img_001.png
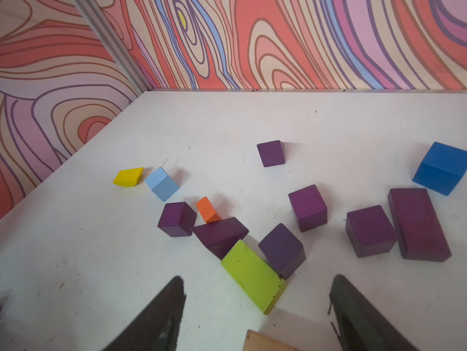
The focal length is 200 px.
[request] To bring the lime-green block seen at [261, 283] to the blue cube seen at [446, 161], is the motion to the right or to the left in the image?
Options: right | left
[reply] right
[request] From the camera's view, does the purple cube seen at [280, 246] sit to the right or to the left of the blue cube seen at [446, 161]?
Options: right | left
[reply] left
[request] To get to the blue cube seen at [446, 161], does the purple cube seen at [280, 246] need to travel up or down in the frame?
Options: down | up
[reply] up
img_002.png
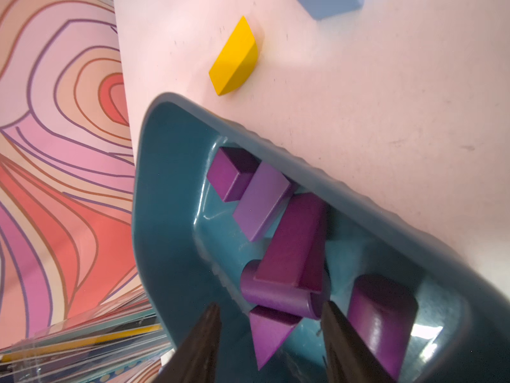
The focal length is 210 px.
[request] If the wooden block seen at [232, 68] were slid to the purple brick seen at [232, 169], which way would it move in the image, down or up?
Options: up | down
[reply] down
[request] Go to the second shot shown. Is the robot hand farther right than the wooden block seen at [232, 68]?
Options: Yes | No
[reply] Yes
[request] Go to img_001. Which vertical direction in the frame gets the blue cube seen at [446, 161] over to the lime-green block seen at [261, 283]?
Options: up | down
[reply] down
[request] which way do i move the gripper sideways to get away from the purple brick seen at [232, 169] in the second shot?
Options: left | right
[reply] right
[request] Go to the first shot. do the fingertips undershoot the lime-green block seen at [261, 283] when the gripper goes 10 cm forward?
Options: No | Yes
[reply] No
